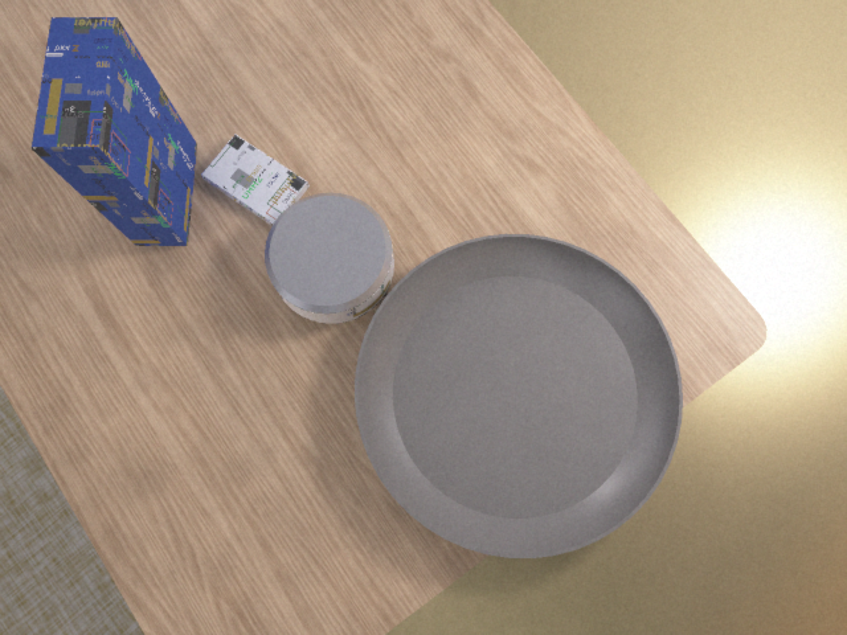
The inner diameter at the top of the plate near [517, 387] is 20.4cm.
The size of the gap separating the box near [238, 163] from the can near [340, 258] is 0.9cm.
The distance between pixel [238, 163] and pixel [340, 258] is 11.6cm.
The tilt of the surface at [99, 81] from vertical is 89 degrees.
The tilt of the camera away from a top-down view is 15 degrees.
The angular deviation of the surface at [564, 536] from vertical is 45 degrees.
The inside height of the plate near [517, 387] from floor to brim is 2.1cm.
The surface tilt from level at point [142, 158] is 90 degrees.
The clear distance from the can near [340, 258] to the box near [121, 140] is 6.3cm.
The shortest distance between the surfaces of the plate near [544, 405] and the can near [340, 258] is 0.6cm.
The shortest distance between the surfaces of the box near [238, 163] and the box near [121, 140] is 0.7cm.
